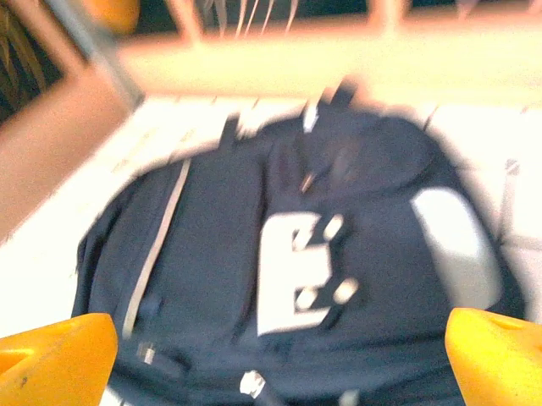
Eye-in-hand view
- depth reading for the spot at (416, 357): 232mm.
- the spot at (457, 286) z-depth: 247mm.
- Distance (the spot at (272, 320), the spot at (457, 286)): 143mm.
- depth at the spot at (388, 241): 286mm.
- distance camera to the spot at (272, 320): 269mm.
